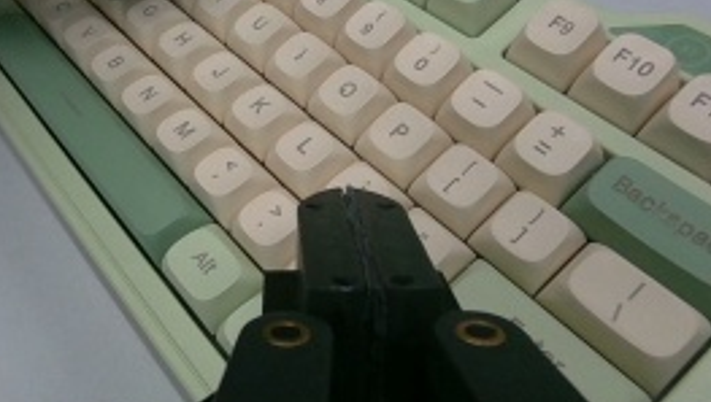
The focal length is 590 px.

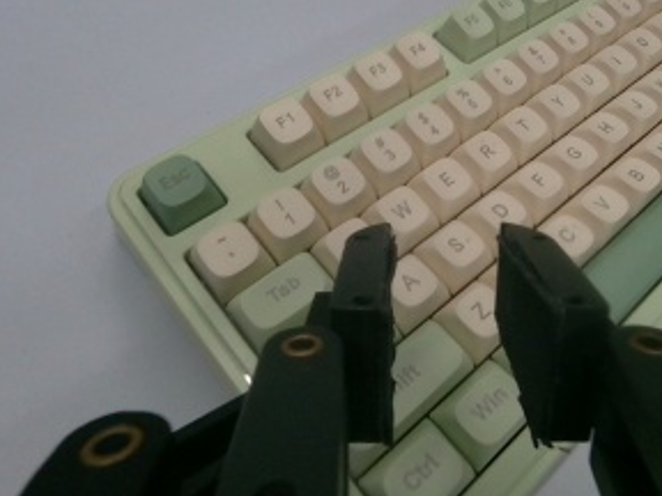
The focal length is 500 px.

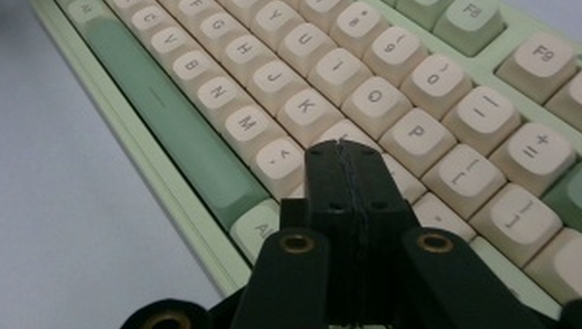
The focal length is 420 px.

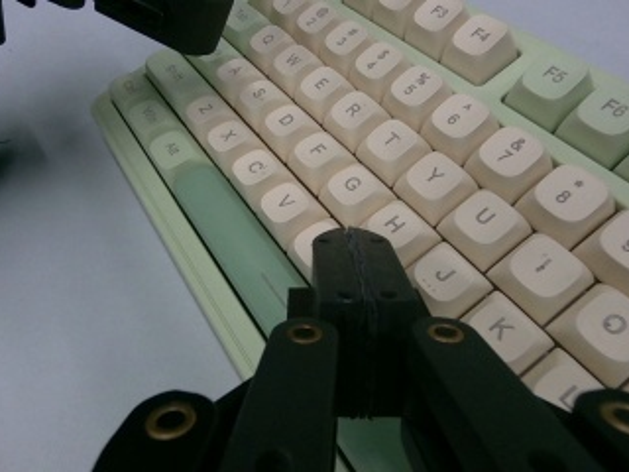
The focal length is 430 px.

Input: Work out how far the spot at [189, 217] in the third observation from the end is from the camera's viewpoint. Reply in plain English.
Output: The estimated depth of the spot at [189, 217] in the third observation from the end from the camera is 15.0 centimeters.
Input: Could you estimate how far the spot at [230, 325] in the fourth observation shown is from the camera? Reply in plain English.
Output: The camera depth at the spot at [230, 325] in the fourth observation shown is 12.2 centimeters.
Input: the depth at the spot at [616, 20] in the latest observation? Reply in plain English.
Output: The distance between the lens and the spot at [616, 20] in the latest observation is 18.3 centimeters.
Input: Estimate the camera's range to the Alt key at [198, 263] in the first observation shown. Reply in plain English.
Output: Along the camera's viewing axis, the Alt key at [198, 263] in the first observation shown is 13.4 centimeters out.
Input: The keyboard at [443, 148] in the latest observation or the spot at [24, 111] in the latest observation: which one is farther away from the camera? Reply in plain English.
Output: Of the pair the keyboard at [443, 148] in the latest observation and the spot at [24, 111] in the latest observation, the one farther out is the spot at [24, 111] in the latest observation.
